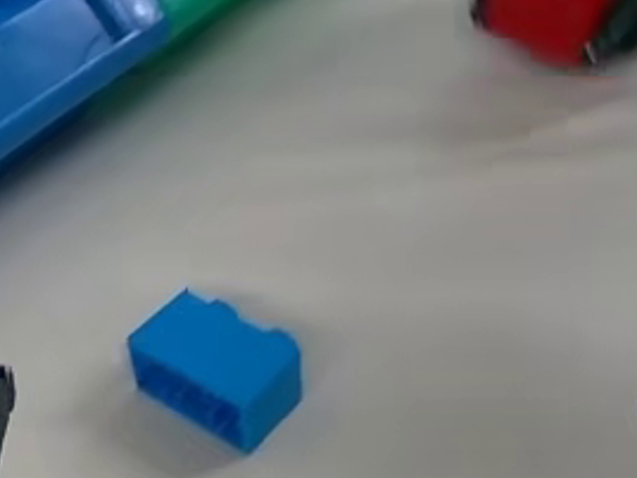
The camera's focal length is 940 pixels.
What's the camera's distance to the blue block at pixel (217, 369)?

19 cm

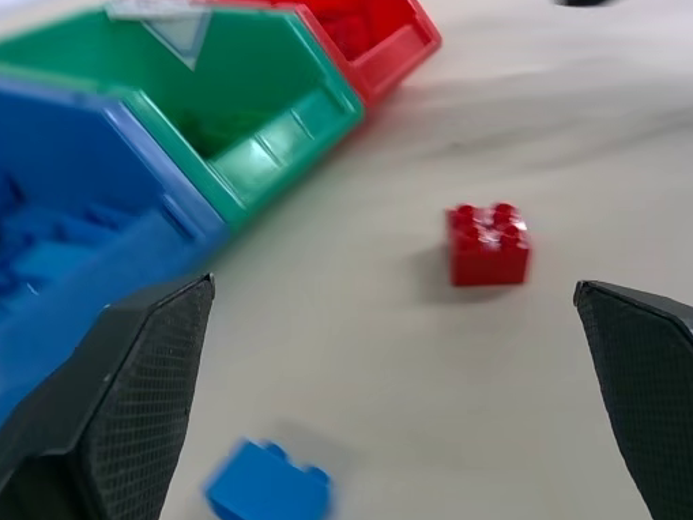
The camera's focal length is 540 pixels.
What's the camera's distance to the spot at pixel (180, 223)?

21 cm

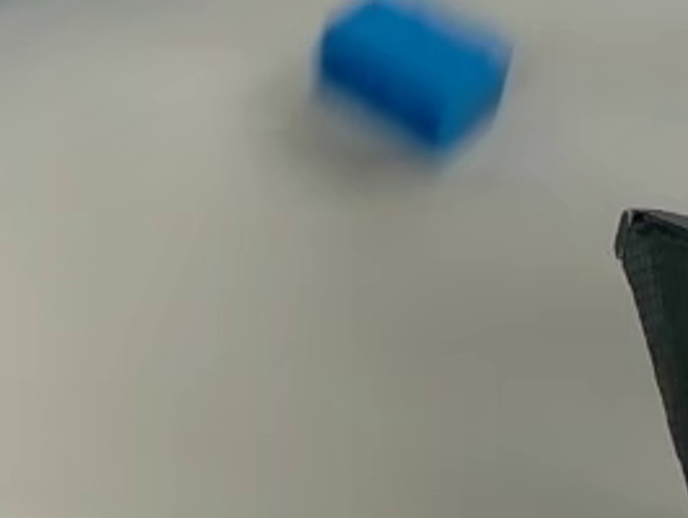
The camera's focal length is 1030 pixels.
What's the camera's distance to the blue block at pixel (412, 66)?

19 cm

